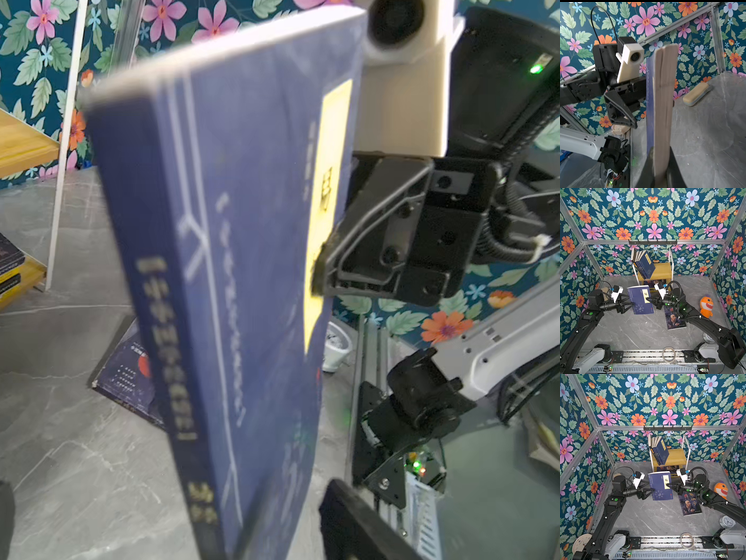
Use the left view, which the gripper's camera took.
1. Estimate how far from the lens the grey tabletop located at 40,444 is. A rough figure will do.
About 31 cm.
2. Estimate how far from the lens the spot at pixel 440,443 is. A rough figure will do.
About 66 cm.
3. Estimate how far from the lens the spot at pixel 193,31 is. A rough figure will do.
About 72 cm.
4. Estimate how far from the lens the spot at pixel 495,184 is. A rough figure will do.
About 21 cm.
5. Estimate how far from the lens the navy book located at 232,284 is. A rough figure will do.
About 7 cm.
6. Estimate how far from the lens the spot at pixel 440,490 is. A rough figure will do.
About 59 cm.
